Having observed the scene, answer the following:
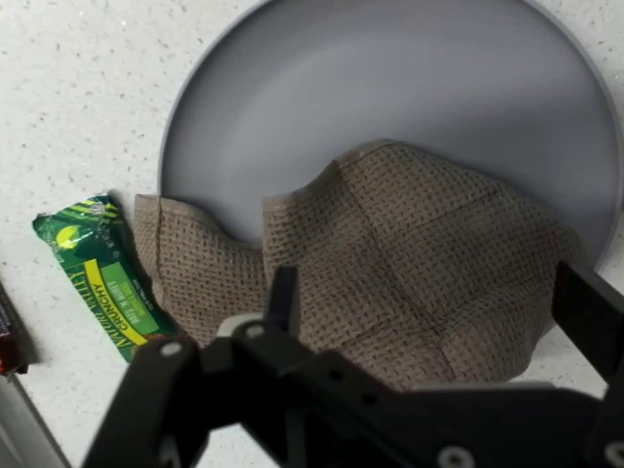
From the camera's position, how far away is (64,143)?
288mm

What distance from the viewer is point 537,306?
24.2 cm

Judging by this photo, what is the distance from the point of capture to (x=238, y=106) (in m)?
0.266

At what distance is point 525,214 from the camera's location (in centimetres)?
24.8

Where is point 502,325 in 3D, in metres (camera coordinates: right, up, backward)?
(0.091, -0.044, -0.223)

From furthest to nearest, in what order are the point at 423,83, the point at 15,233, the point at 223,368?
the point at 15,233
the point at 423,83
the point at 223,368

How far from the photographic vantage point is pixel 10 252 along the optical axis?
0.323 metres

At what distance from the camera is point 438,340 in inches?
8.86

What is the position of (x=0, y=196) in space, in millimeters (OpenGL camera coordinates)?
(-193, 23, -306)

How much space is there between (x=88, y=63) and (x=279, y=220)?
139mm

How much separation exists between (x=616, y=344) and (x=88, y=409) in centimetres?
37.8

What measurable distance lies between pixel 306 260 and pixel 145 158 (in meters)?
0.118

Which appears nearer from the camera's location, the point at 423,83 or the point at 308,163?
the point at 423,83

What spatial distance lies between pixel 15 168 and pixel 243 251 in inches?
5.84

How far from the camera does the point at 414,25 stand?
0.793 feet

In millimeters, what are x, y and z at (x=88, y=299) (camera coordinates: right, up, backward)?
(-138, -41, -303)

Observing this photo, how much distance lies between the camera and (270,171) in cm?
28.3

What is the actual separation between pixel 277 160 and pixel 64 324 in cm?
19.8

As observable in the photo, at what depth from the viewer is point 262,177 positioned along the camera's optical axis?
28.6 centimetres

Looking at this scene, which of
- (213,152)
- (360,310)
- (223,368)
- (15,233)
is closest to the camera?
(223,368)

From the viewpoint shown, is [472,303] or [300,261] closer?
[472,303]

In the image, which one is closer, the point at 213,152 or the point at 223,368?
the point at 223,368

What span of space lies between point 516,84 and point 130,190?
23.3cm
